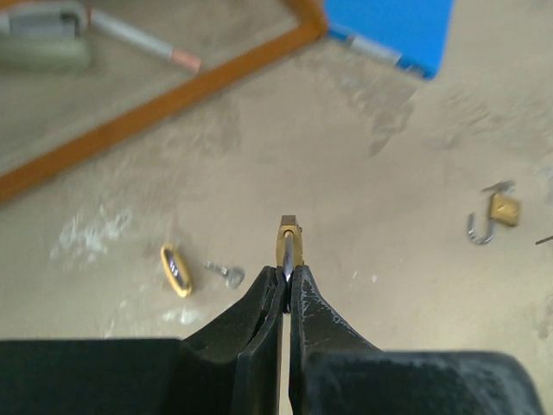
Prompt: The spot at x=402, y=209: less than 30 inches from camera? Write 1 for yes and 0 for no.
Response: 1

Prompt: Roughly how far is the spot at x=206, y=277 from the spot at x=402, y=209 in the actual scene, in inches?
Response: 8.9 inches

Prompt: Tell me the distance from the viewpoint to the spot at x=422, y=118. In inches, please.
Response: 17.6 inches

Prompt: Please compare the spot at x=389, y=265 and the spot at x=456, y=33 and say which is nearer to the camera.
Response: the spot at x=389, y=265

Prompt: Give the depth of the spot at x=242, y=158 relative to the camera. In inches, please.
Response: 15.9 inches

Prompt: How far does the spot at x=505, y=334 lie from the point of view of this shot, in inches?
Response: 15.7 inches

Prompt: Distance of the spot at x=206, y=277 from the lens, in inches?
Response: 14.7 inches

Prompt: Any idea how far the spot at x=242, y=158 is from the spot at x=422, y=118, in inches?
Response: 9.0 inches

